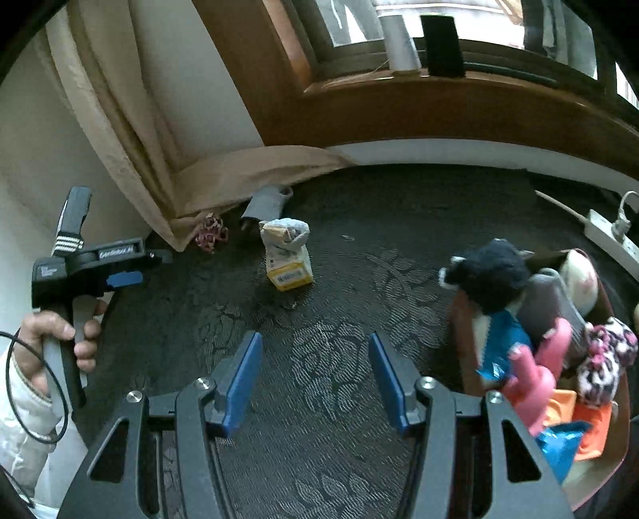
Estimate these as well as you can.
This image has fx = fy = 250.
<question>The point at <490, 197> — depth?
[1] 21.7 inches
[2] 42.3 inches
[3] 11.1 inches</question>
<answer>[3]</answer>
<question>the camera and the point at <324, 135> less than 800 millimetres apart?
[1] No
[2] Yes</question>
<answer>[2]</answer>
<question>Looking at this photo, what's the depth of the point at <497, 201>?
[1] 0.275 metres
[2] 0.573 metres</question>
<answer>[1]</answer>
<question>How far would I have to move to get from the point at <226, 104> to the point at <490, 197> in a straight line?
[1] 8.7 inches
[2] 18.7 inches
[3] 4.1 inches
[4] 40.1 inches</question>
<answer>[2]</answer>
